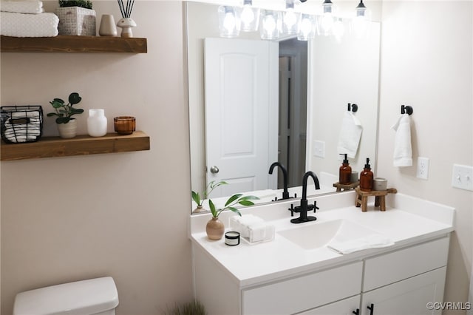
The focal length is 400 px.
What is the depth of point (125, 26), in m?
1.625
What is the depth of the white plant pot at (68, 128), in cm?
160.0
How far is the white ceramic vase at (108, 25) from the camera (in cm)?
158.7
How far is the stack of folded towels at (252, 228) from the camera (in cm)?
184.8
